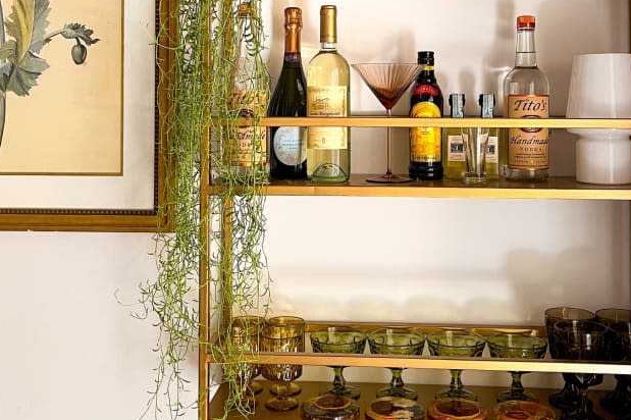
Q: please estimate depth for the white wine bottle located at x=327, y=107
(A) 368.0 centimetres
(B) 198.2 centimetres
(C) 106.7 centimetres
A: (B) 198.2 centimetres
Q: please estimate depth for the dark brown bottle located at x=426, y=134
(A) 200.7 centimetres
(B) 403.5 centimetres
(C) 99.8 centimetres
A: (A) 200.7 centimetres
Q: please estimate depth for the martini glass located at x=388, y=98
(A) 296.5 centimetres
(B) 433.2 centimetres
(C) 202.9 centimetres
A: (C) 202.9 centimetres
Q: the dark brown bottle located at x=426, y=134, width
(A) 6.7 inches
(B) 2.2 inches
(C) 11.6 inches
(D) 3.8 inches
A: (B) 2.2 inches
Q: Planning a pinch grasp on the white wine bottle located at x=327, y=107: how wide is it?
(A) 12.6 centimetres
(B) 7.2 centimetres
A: (B) 7.2 centimetres
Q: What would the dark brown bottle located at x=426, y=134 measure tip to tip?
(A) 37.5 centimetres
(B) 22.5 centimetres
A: (B) 22.5 centimetres
